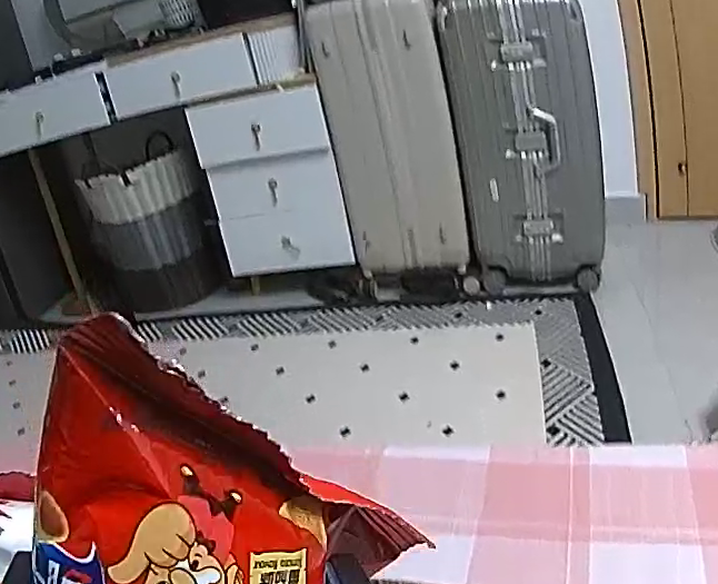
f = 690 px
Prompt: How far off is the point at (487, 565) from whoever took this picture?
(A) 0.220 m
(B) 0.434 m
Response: (B)

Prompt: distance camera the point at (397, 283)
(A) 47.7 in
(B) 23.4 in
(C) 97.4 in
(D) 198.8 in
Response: (C)

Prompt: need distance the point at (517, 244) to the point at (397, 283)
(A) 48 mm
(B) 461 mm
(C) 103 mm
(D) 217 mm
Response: (B)

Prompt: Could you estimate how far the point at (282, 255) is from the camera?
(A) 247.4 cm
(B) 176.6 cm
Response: (A)

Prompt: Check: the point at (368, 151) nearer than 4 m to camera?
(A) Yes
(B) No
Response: (A)

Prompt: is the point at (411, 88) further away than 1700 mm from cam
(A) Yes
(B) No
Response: (A)

